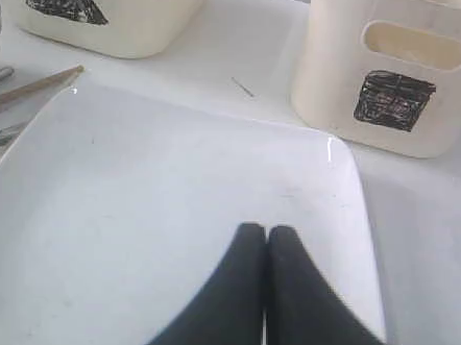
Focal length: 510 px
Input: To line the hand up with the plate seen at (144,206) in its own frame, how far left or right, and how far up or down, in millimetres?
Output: Left 66 millimetres / down 70 millimetres.
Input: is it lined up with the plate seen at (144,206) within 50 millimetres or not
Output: No.
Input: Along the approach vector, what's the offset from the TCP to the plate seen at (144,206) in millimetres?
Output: ~149 millimetres.
